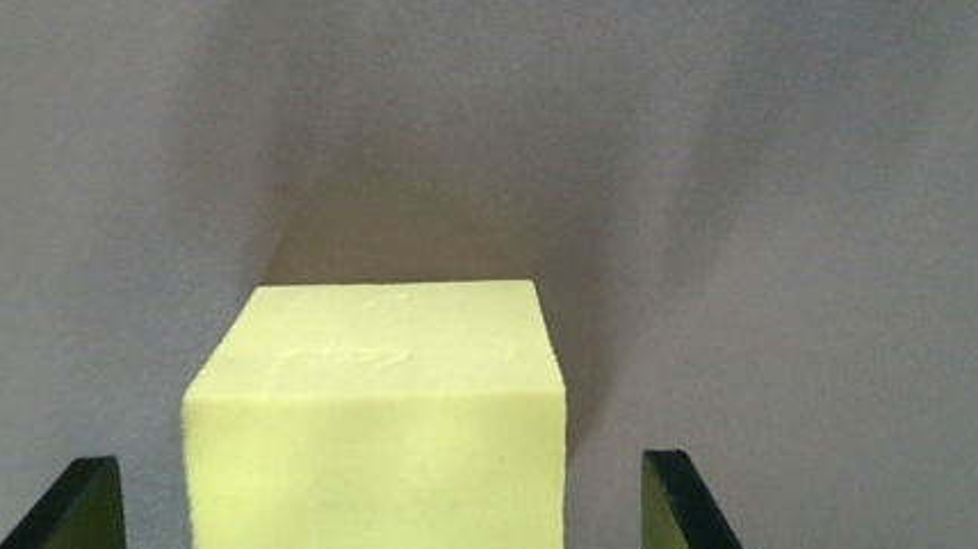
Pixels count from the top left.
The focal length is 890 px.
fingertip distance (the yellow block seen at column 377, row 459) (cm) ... 2.2
